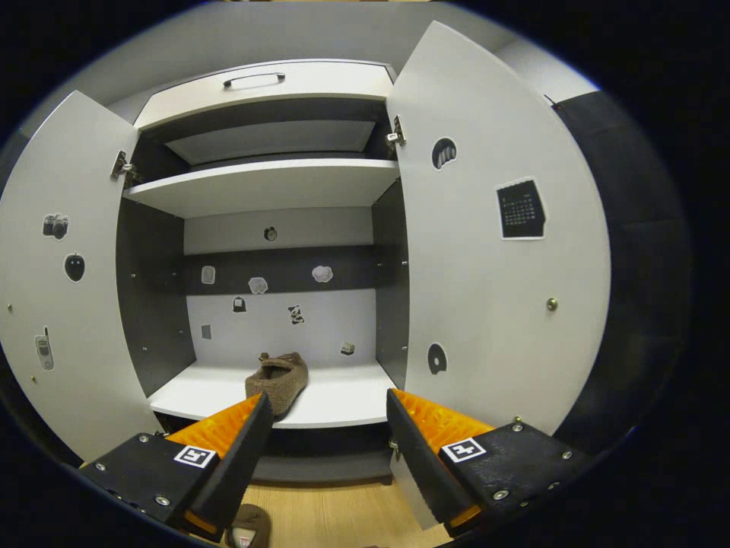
**Question:** What's the depth to the open shoe cabinet located at column 261, row 186?
**Answer:** About 381 mm.

**Question:** Quick one: the spot at column 131, row 195 nearer the lens than the spot at column 457, row 223?
**Answer:** No.

**Question:** Tell which is farther away: the spot at column 284, row 361 or the spot at column 357, row 247.
**Answer:** The spot at column 357, row 247.

**Question:** depth from camera for the spot at column 461, row 288
**Answer:** About 216 mm.

**Question:** In this picture, how far from the camera is the spot at column 229, row 270?
**Answer:** About 549 mm.

